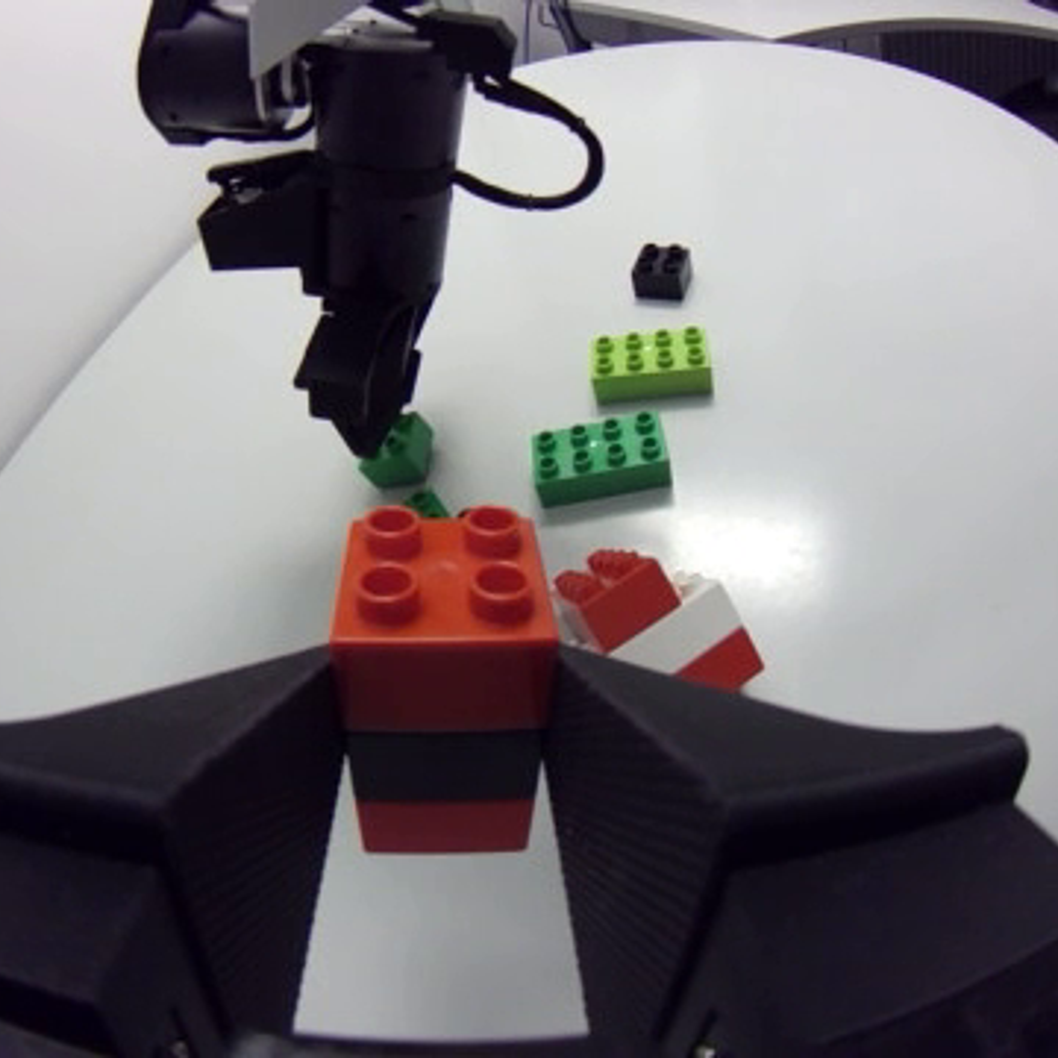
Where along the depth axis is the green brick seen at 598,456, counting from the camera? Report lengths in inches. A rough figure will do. The green brick seen at 598,456 lies at roughly 12 in from the camera.
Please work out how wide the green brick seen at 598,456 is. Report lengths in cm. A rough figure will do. To fit around the green brick seen at 598,456, the fingers should spread 3 cm.
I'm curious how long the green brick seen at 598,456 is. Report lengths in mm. The overall length of the green brick seen at 598,456 works out to 61 mm.
